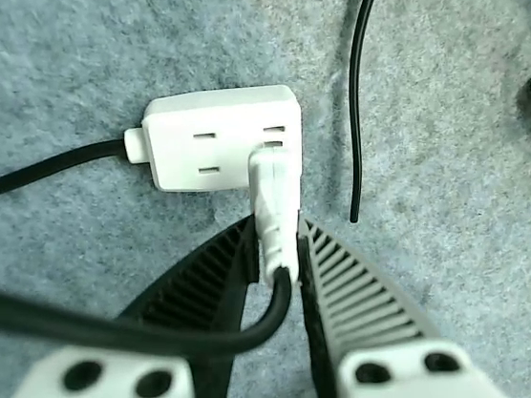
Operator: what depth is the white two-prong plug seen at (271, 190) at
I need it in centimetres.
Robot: 11.7
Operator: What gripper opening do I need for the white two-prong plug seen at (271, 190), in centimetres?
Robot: 1.1
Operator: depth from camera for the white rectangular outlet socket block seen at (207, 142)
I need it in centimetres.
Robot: 13.6
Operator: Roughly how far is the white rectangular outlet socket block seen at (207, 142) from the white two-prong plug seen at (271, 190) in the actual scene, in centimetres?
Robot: 3.1
